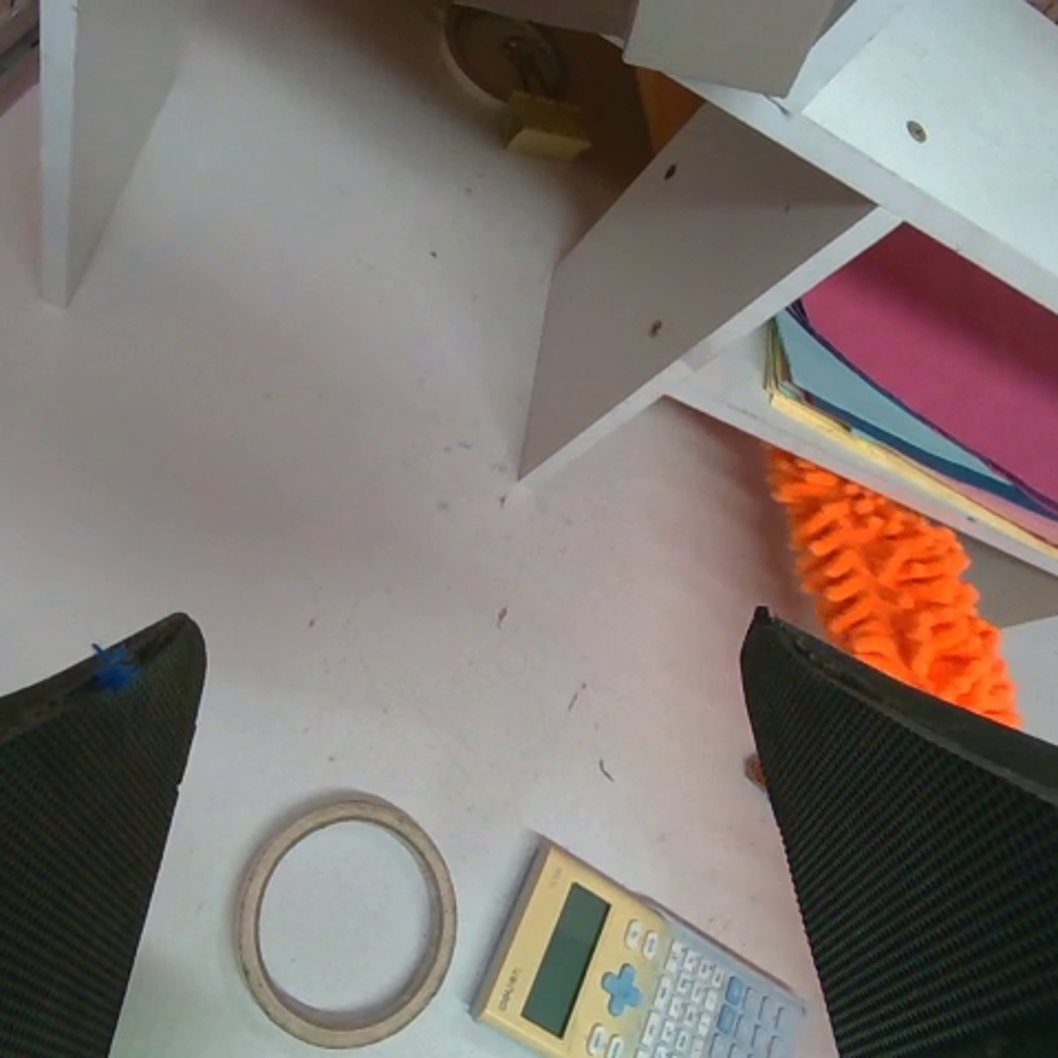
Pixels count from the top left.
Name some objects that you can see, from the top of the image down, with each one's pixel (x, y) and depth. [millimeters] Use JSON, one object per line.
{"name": "orange fuzzy duster", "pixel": [884, 580], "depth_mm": 421}
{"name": "calculator", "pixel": [583, 964], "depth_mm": 379}
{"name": "beige tape roll", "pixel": [316, 1028], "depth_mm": 332}

